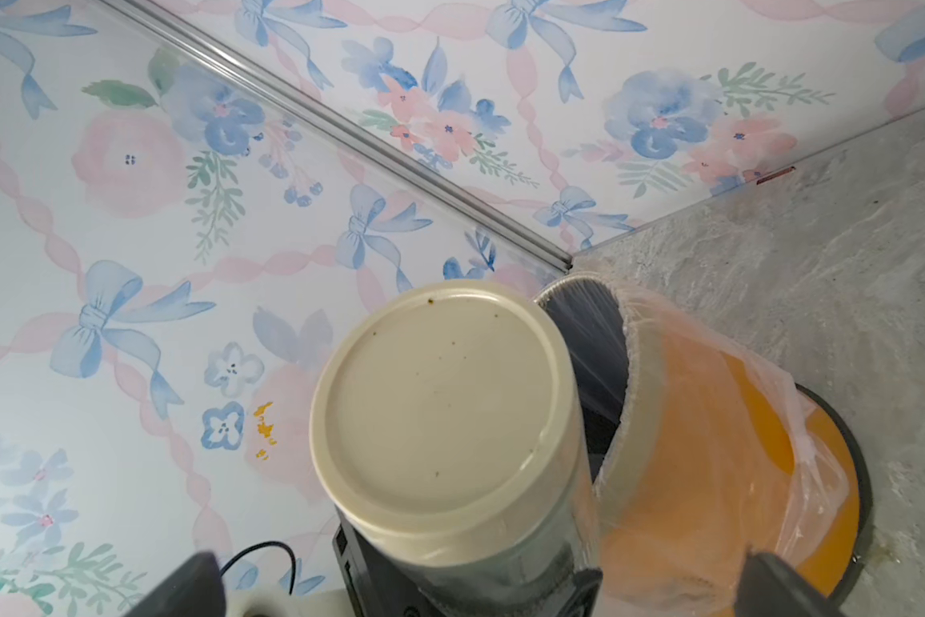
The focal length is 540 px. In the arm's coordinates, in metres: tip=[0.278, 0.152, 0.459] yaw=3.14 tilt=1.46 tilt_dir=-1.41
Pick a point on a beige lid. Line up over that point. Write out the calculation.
Beige lid: at (449, 434)
Going straight down, the gripper lands: below the picture
Gap right in the picture: about -0.028 m
Gap up in the picture: about 0.048 m
Picture right, in the arm's axes = (cos(yaw), sin(yaw)) = (cos(3.14), sin(3.14)) = (-1.000, 0.002)
Picture up, in the arm's axes = (-sin(yaw), cos(yaw)) = (-0.002, -1.000)
Move = gap right * picture right + gap up * picture up = -0.028 * (-1.000, 0.002) + 0.048 * (-0.002, -1.000) = (0.028, -0.048) m
Target = tip + move = (0.278, 0.152) + (0.028, -0.048) = (0.306, 0.104) m
Distance to move = sqrt(0.028^2 + (-0.048)^2) = 0.056 m
Lined up already (within 0.02 m)? 0.056 >= 0.02, so no
